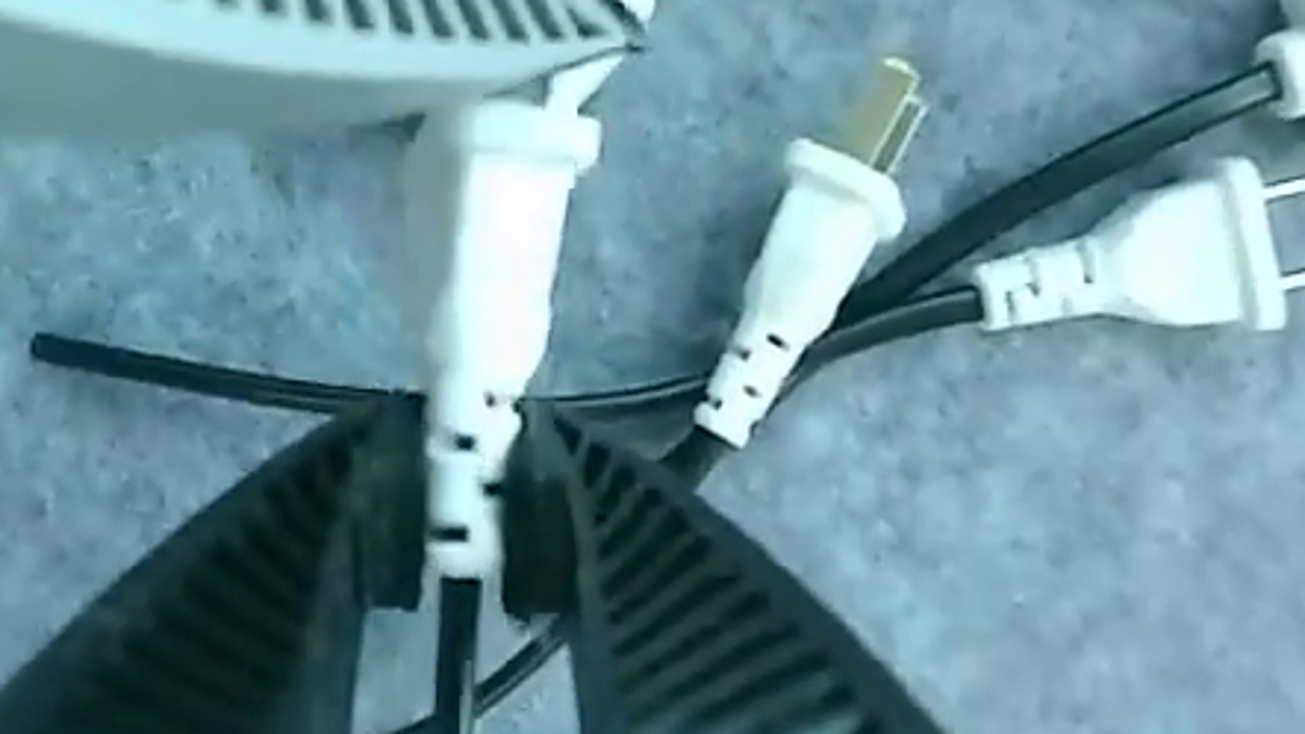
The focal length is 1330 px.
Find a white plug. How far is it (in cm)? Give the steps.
Position in the image: (1188, 254)
Endpoints: (1172, 187), (1172, 325)
Apparent size = 325 - 187 = 138 px
Physical size ≈ 1.8 cm
Depth = focal length · physical size / apparent size = 1330 · 1.8 / 138 = 17.3 cm
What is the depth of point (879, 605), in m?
0.187
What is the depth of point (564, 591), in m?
0.111
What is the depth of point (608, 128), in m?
0.187
